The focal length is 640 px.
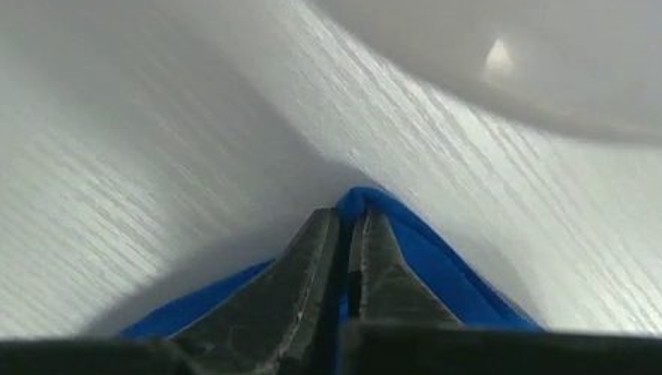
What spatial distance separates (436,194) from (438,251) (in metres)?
0.014

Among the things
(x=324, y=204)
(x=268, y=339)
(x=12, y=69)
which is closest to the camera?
(x=268, y=339)

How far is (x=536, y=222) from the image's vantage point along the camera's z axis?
0.163 m

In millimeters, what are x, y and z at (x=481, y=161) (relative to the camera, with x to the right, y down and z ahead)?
(37, -6, 155)

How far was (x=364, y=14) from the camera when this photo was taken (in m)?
0.138

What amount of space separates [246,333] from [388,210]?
0.079 metres

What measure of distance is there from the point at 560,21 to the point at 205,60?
81 mm

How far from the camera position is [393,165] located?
0.498 ft

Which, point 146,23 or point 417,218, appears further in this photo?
point 417,218

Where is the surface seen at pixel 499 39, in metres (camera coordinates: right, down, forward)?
(0.039, -0.034, 0.144)

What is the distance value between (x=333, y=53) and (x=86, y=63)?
5.2 centimetres

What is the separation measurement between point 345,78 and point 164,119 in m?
0.040

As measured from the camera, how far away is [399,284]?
0.098 metres

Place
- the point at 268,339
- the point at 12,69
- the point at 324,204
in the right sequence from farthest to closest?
the point at 324,204
the point at 12,69
the point at 268,339

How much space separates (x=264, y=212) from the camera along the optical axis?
0.497ft

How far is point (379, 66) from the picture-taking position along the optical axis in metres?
0.143

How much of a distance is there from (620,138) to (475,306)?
2.21 inches

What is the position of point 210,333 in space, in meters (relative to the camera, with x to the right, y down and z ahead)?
(-0.015, 0.018, 0.081)

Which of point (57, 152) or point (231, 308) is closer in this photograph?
point (231, 308)

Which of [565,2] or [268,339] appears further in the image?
[565,2]

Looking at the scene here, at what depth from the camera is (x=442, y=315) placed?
8.7 cm

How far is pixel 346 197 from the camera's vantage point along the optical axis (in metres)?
0.152

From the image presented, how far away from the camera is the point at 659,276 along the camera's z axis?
0.175 meters
